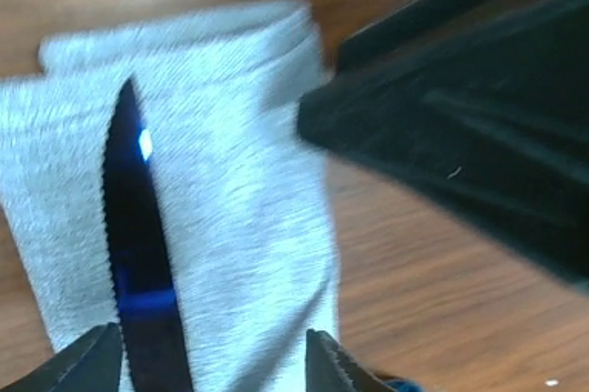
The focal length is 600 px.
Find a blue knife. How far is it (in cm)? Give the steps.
Location: (149, 315)
Edge pixels: (116, 293), (173, 283)
Size in the image = √((173 − 116)² + (293 − 283)²) = 58 px
Physical size ≈ 1.7 cm
Depth = focal length × physical size / size in the image = 600 × 1.7 / 58 = 17.6 cm
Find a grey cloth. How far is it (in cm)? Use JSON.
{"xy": [222, 76], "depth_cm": 15.6}
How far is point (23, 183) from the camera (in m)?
0.149
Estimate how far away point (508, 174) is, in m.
0.128
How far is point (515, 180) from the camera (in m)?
0.127
